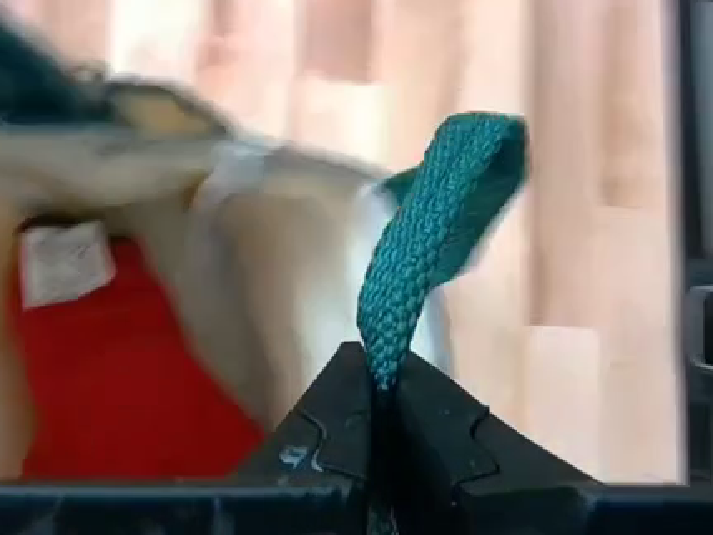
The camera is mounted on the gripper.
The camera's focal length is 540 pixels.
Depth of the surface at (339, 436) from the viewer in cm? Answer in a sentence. It's about 6.7 cm away.
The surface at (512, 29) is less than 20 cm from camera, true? no
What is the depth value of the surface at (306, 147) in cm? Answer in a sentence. I'd estimate 26.9 cm.
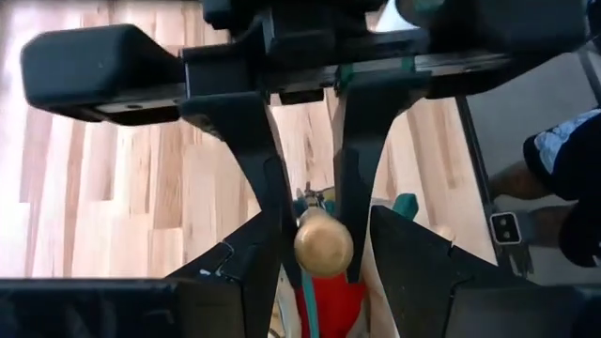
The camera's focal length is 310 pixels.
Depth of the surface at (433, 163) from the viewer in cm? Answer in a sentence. It's about 48.6 cm away.
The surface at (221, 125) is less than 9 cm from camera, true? no
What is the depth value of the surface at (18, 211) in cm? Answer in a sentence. I'd estimate 38.4 cm.
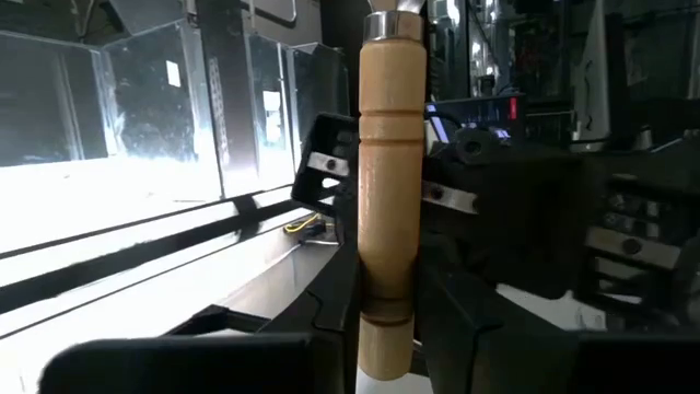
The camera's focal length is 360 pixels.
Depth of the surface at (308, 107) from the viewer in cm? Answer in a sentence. It's about 281.4 cm away.
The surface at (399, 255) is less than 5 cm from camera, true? no
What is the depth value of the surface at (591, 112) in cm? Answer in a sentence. I'd estimate 107.7 cm.
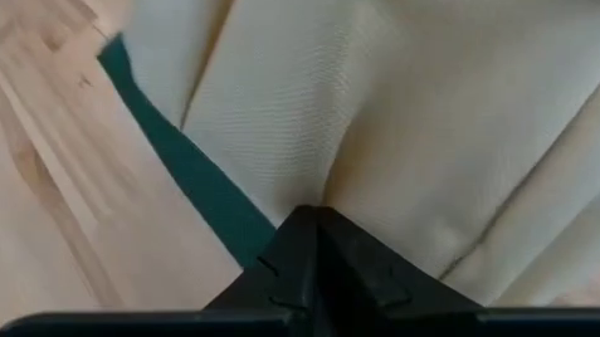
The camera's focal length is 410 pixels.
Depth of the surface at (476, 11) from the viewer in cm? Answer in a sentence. It's about 9.7 cm away.
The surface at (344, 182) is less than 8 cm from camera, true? no
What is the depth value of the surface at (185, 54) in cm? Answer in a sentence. I'd estimate 12.5 cm.
